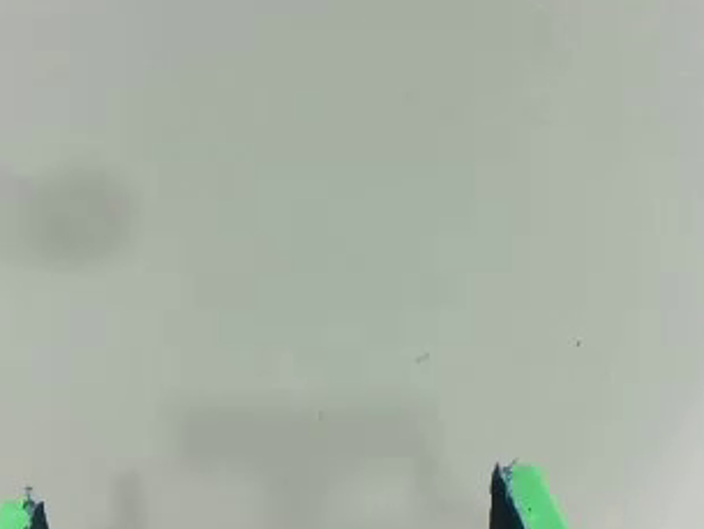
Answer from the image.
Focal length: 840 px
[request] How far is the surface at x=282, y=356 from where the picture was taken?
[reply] It's about 10.2 in away.
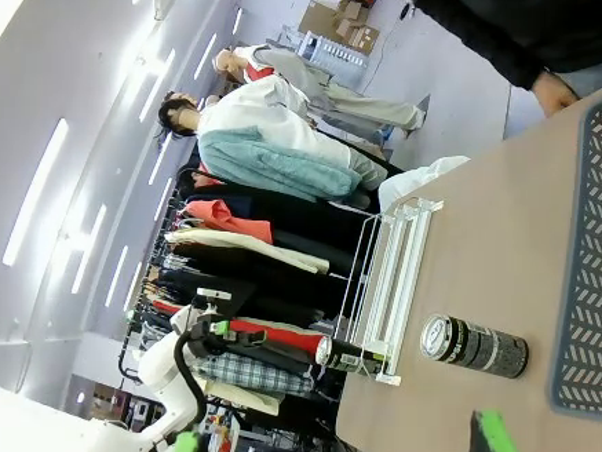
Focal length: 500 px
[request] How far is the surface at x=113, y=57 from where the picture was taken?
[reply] It's about 152.3 in away.
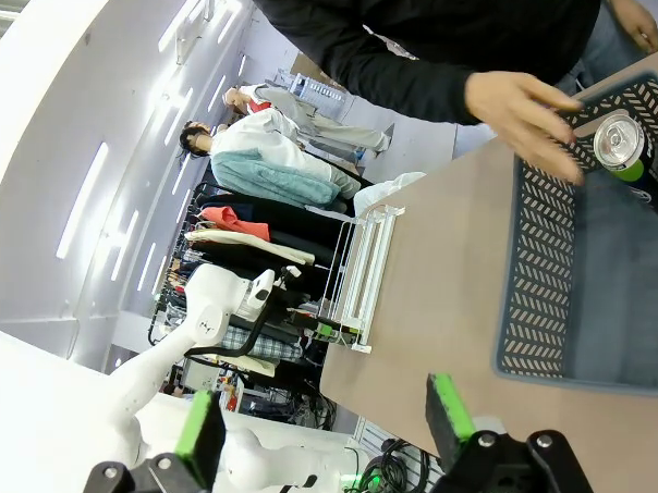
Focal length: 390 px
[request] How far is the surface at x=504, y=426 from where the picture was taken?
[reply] It's about 18.5 in away.
